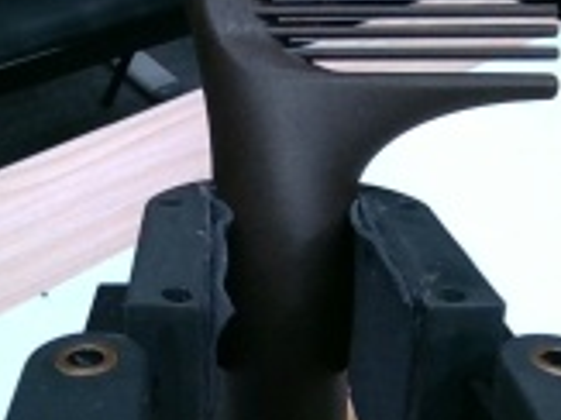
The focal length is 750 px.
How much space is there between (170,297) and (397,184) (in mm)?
255

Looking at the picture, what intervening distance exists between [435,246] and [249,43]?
3.7 cm

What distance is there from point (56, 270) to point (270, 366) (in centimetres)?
21.7

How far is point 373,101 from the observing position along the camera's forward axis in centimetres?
10.1

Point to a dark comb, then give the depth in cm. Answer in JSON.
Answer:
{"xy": [311, 94], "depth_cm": 10.0}

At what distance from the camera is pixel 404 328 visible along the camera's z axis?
0.083 m

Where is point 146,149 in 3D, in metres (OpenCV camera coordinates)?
(-0.066, -0.029, 0.367)

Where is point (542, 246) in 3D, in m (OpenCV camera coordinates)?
(0.104, 0.015, 0.306)

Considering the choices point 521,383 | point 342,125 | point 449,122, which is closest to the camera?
point 521,383

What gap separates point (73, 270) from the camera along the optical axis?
30.1cm

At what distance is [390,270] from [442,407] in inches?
0.66

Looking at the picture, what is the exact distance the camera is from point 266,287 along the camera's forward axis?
0.336ft

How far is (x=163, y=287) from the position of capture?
8.1 centimetres

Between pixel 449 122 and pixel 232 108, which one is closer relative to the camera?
pixel 232 108

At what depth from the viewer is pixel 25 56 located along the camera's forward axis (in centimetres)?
85.7

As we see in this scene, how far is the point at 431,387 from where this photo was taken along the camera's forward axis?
3.21 inches

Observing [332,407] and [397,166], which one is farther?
[397,166]

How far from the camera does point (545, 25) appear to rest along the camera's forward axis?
10.4 centimetres
